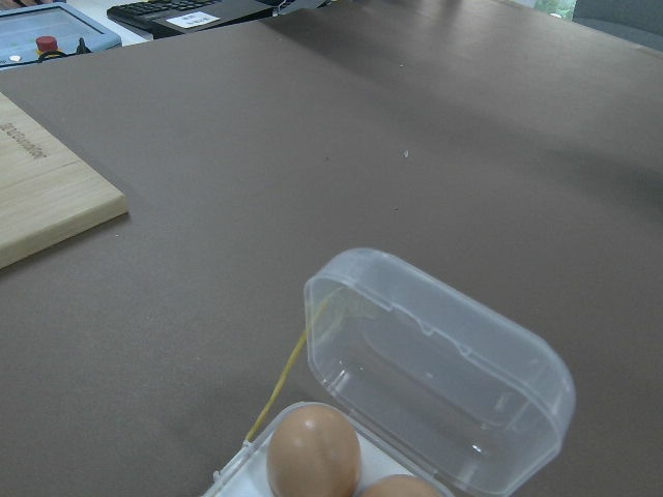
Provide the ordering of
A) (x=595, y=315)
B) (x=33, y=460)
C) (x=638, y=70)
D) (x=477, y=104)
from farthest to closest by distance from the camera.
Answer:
(x=638, y=70)
(x=477, y=104)
(x=595, y=315)
(x=33, y=460)

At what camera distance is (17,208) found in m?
0.349

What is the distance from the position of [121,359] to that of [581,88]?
708mm

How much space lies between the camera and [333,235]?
0.394 meters

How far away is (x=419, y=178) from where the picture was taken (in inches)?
18.57

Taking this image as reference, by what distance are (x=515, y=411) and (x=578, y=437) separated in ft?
0.402

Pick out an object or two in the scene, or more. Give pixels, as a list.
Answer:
- lid (444,361)

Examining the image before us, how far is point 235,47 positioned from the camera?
665 millimetres

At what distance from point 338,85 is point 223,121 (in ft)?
0.572

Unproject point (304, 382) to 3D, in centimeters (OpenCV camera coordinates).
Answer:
(-1.7, 7.9, 29.0)

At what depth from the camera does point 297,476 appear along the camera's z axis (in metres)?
0.203

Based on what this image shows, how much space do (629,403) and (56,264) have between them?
392 mm

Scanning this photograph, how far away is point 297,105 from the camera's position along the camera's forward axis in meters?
0.558

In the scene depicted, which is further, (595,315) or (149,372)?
(595,315)

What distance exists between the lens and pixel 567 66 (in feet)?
2.502

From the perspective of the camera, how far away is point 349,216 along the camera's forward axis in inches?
16.32

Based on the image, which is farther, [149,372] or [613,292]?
[613,292]

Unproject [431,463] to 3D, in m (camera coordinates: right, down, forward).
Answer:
(0.046, 0.099, 0.225)
